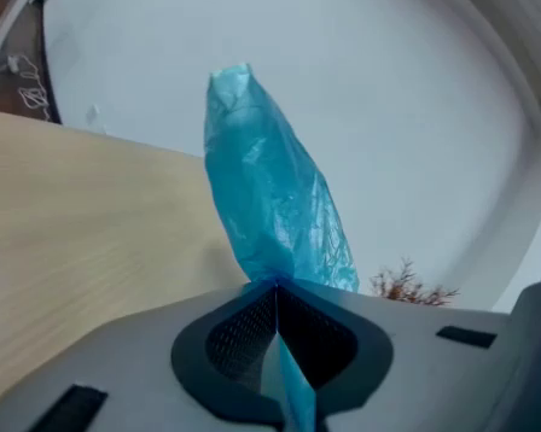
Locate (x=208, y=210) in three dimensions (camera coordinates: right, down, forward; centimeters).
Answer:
(-14.0, -1.0, 40.4)

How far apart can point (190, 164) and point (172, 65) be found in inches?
22.56

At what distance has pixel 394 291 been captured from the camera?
1.357 feet

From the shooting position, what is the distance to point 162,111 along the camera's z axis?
25.90 inches

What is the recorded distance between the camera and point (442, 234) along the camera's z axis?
683 mm

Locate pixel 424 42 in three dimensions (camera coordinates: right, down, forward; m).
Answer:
(0.781, -0.845, 0.488)

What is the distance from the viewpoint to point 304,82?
2.001 feet

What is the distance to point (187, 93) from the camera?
63.4cm

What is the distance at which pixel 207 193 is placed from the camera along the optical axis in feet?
1.511

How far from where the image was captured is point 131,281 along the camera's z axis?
159 mm

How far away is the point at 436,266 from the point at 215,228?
1020mm

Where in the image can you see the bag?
(267,191)

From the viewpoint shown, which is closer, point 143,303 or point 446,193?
point 143,303

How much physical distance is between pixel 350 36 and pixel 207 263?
101.1 cm

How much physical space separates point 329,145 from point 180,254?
0.633m

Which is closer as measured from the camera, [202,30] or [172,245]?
[172,245]

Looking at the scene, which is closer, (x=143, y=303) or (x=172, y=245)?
(x=143, y=303)

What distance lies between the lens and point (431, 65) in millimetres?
517
